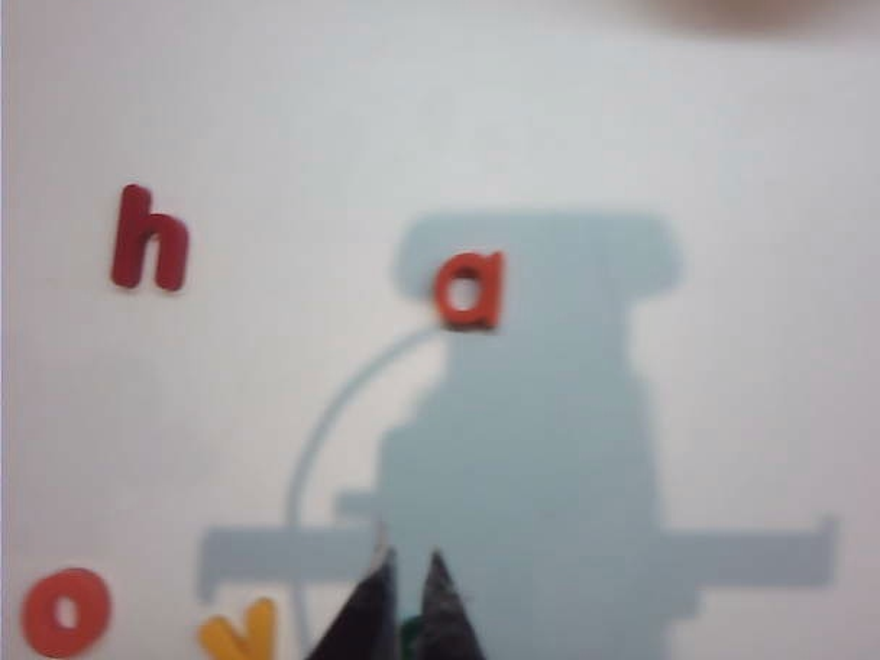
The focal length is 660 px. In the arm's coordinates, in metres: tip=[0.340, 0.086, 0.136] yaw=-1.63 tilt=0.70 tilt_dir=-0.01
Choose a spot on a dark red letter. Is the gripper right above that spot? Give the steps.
Dark red letter: pixel (139, 225)
Spot straight below the gripper: (457, 484)
Error right in the picture ≈ -0.100 m
Error up in the picture ≈ 0.076 m
Picture right, in the arm's axes = (cos(yaw), sin(yaw)) = (cos(-1.63), sin(-1.63)) = (-0.059, -0.998)
Picture up, in the arm's axes = (-sin(yaw), cos(yaw)) = (0.998, -0.059)
Move = error right × picture right + error up × picture up = -0.100 × (-0.059, -0.998) + 0.076 × (0.998, -0.059) = (0.082, 0.095) m
Goal = tip + move = (0.340, 0.086) + (0.082, 0.095) = (0.422, 0.181) m
Distance to move = √(0.082² + 0.095²) = 0.125 m
Lined up (within 0.02 m)? 0.125 ≥ 0.02, so no
